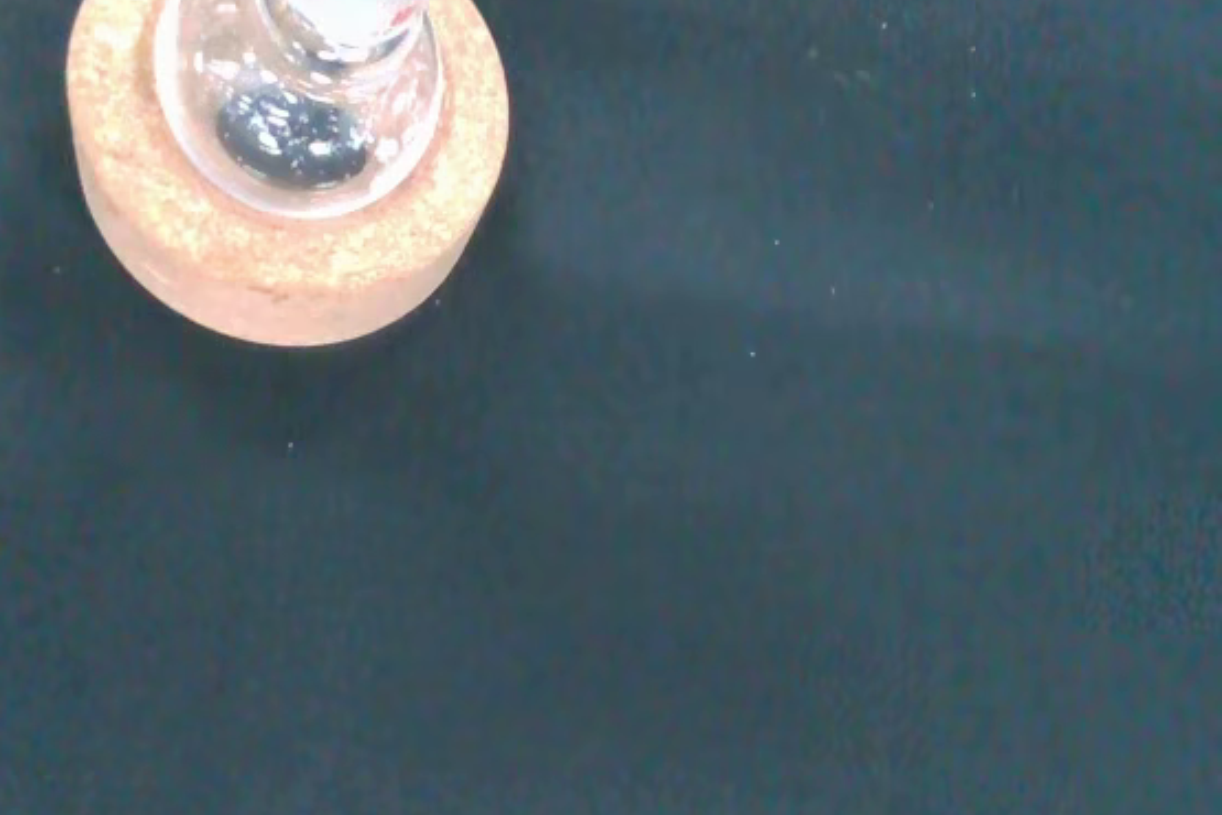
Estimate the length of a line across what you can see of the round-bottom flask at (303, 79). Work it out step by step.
Real size: about 5.0 cm
Edges: (155, 47), (439, 109)
Apparent size = sqrt((439 - 155)^2 + (109 - 47)^2) = 291 px
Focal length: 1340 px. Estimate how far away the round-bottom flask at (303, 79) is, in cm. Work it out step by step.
Depth = focal length * real size / apparent size = 1340 * 5.0 / 291 = 23.0 cm
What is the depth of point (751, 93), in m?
0.30
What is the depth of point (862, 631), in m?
0.28
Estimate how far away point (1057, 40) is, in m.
0.33
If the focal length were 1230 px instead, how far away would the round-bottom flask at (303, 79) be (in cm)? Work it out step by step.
Depth = focal length * real size / apparent size = 1230 * 5.0 / 291 = 21.1 cm
